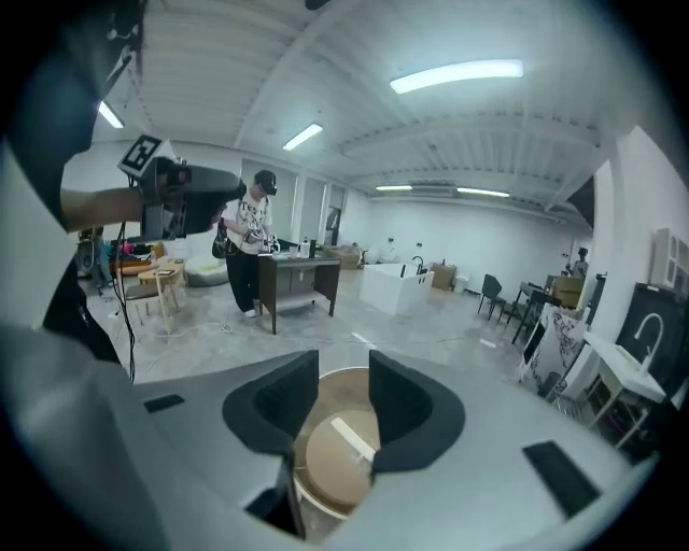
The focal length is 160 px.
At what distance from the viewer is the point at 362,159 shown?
328.6 cm

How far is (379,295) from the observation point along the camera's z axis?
228.5 cm

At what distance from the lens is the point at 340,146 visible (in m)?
2.778

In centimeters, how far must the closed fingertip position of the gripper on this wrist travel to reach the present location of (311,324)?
169.8

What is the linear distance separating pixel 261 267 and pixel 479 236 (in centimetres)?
484.9

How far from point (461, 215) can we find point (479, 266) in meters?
1.444

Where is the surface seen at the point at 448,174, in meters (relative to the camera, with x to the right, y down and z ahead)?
(2.264, -2.104, 2.802)

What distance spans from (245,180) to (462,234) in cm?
557.8

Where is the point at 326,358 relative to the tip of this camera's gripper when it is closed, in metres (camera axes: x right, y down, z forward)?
(-0.123, 0.652, 1.129)

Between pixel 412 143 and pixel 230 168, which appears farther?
pixel 230 168

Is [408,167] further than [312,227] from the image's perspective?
No

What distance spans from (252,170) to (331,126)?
82.87 inches

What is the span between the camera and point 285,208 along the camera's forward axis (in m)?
4.034

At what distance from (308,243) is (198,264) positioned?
2239 mm

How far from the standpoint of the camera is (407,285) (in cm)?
214.4

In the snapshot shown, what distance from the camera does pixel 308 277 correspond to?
2.036m

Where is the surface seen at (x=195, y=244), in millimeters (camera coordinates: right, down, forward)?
(-3094, -593, 2695)

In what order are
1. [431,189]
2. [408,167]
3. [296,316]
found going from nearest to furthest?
[296,316], [408,167], [431,189]

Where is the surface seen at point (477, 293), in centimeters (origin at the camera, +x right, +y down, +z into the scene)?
(359.5, 54.2, 358.4)

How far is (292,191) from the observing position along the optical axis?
3.991 m

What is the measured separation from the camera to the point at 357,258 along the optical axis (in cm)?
442.5

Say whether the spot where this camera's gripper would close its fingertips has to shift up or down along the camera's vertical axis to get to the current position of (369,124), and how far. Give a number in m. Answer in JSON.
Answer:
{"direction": "up", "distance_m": 2.361}

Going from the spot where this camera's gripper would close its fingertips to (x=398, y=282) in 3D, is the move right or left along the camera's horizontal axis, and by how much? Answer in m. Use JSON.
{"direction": "right", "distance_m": 0.738}

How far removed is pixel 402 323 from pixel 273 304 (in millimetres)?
1541

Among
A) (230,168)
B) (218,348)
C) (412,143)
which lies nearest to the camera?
(218,348)

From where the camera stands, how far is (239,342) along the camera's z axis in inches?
47.40
